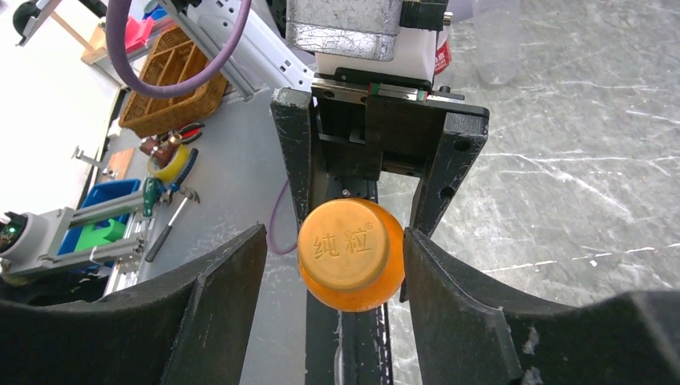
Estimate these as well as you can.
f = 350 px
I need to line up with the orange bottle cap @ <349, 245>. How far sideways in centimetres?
Right 0.7 cm.
